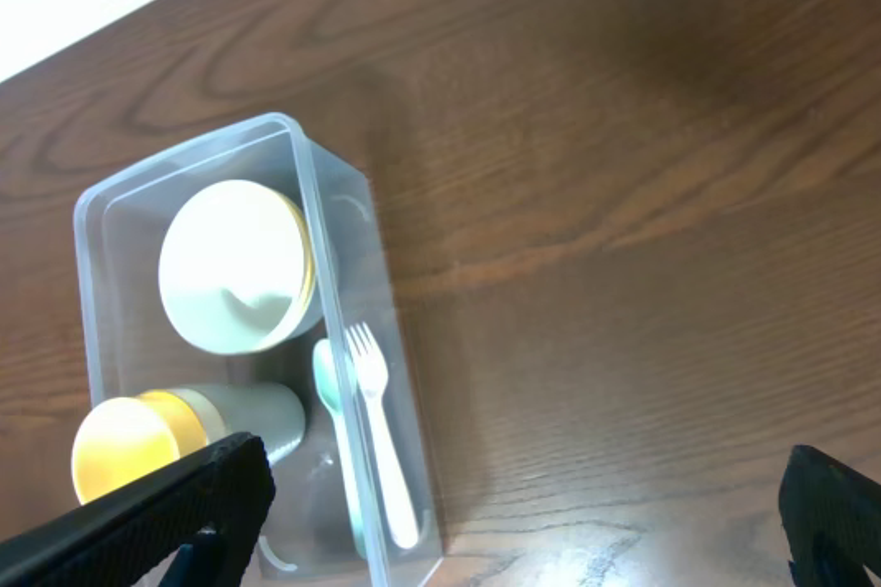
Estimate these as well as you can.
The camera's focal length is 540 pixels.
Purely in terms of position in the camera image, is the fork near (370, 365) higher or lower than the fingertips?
The fork near (370, 365) is higher in the camera image.

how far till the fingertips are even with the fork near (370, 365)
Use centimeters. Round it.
Roughly 26 cm.

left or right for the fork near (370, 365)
Pretty sure it's left.

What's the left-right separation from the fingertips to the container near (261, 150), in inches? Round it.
Roughly 6 in left.

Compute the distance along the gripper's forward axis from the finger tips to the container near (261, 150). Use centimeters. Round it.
Approximately 27 cm.

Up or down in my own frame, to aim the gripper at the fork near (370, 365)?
Go down.

